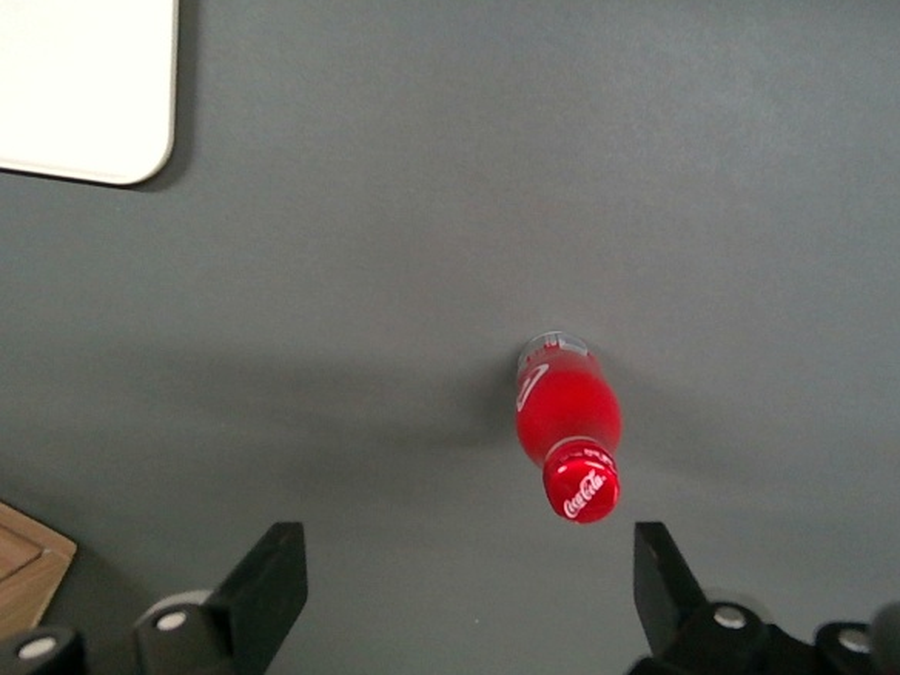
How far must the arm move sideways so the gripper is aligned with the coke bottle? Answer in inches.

1.5 in right, more or less.

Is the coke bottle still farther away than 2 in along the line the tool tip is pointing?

yep

